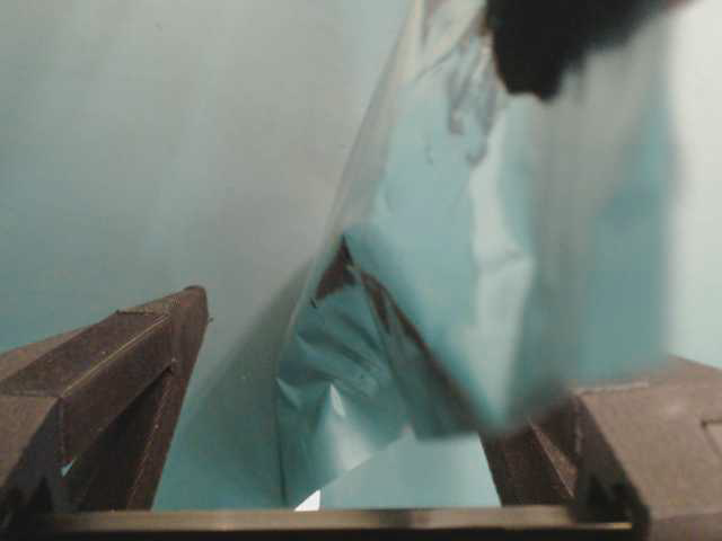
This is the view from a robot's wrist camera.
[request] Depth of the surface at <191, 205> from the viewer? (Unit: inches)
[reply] 7.3 inches.
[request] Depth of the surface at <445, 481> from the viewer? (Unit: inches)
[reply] 6.6 inches.
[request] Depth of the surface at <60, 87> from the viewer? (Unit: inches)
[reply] 7.8 inches.
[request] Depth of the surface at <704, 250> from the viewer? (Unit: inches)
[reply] 8.7 inches.
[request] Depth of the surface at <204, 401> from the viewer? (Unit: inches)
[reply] 6.4 inches.
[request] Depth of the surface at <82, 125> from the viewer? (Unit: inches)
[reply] 7.6 inches.
